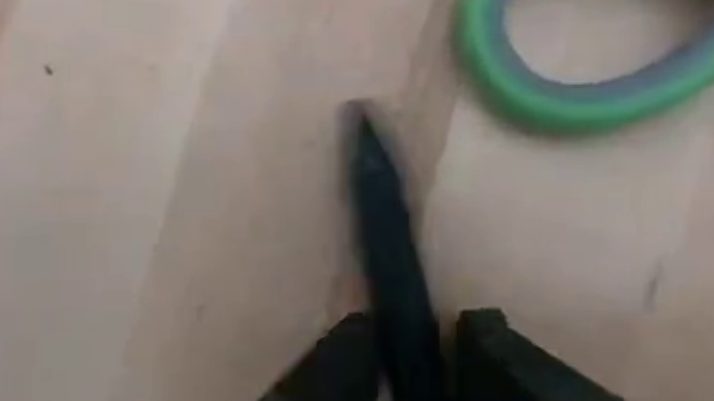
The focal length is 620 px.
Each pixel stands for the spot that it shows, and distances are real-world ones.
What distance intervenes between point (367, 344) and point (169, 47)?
53 millimetres

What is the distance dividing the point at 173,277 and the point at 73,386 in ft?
0.074

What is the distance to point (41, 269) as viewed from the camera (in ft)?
0.304

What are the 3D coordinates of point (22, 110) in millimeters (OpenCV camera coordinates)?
(-51, -14, 93)

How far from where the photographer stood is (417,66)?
93 mm

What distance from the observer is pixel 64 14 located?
0.094 m

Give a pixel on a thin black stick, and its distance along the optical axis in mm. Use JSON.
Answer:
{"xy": [382, 221], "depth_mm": 91}

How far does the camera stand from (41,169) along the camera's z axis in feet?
0.305

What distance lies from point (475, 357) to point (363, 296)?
0.018 m

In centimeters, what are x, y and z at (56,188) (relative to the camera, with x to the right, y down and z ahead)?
(-4.5, -0.2, 9.3)

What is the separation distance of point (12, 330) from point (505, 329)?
7.4cm

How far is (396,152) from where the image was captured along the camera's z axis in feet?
0.305

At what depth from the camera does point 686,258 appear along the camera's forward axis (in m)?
0.092

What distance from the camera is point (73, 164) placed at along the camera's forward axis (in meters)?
0.093

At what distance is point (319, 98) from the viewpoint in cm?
9.3
